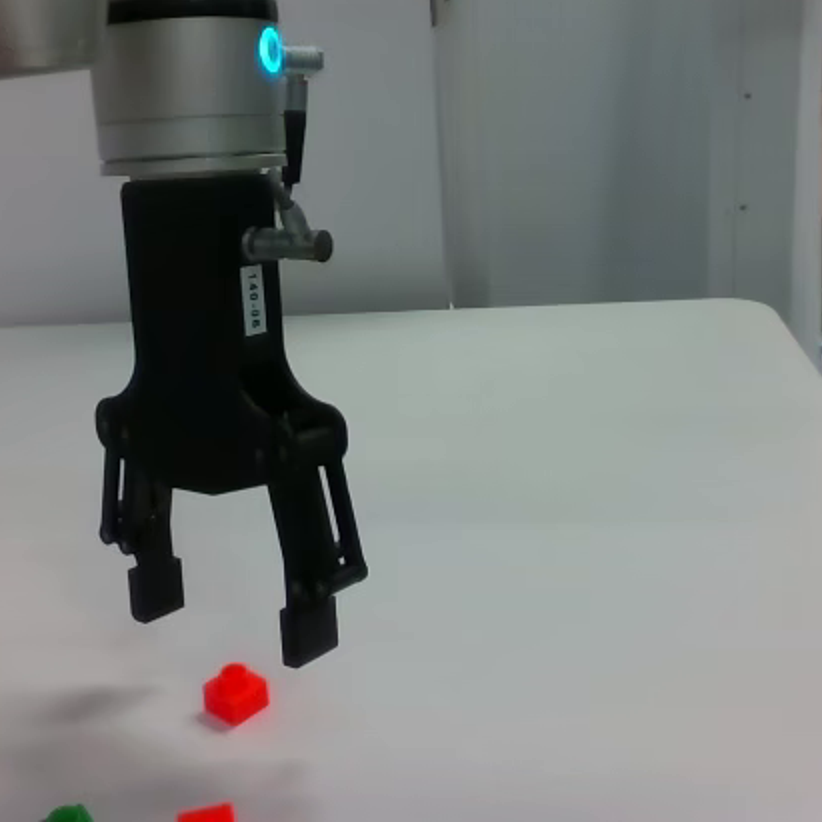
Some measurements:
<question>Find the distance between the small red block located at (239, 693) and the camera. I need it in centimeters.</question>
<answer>39.1</answer>
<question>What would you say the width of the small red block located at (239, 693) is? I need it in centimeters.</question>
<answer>1.9</answer>
